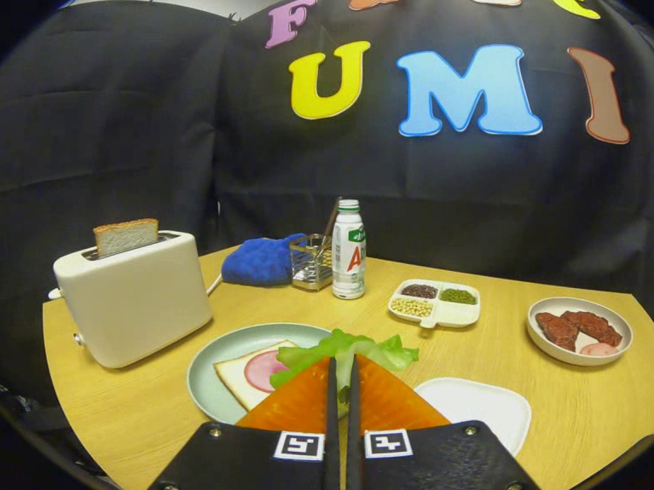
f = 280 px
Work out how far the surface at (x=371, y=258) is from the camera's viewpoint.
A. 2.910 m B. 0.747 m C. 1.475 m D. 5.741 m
B.
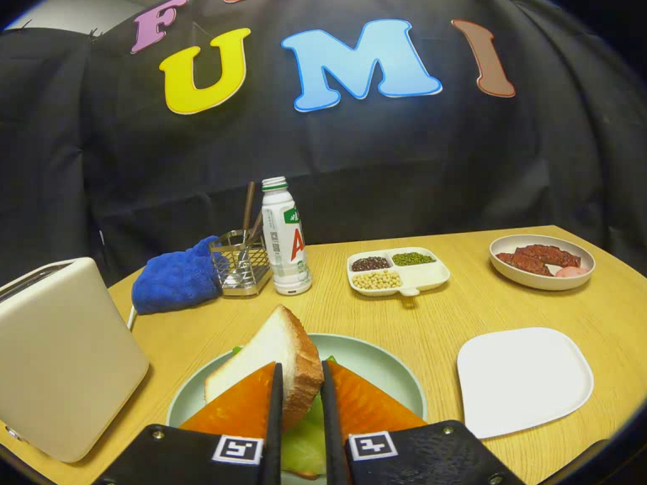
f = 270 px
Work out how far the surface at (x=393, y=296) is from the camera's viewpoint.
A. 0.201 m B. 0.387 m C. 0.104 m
B.
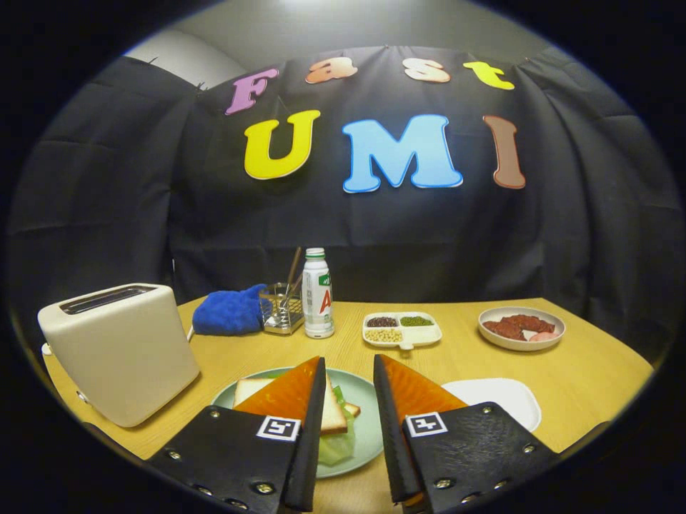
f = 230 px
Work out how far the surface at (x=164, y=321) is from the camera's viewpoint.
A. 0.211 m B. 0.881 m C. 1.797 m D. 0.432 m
A.
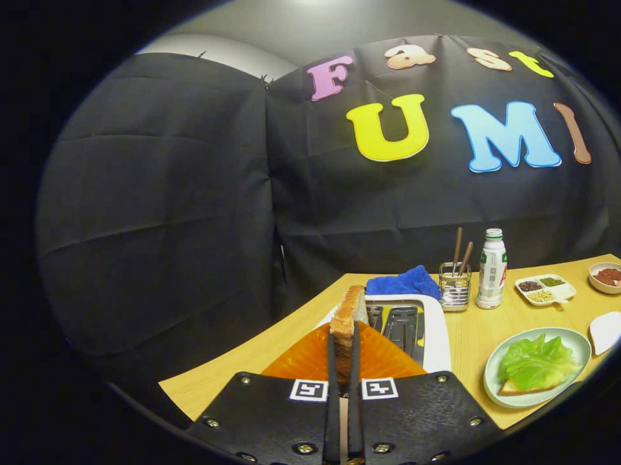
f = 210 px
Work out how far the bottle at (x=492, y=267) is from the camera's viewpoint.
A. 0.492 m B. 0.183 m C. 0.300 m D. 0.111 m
C.
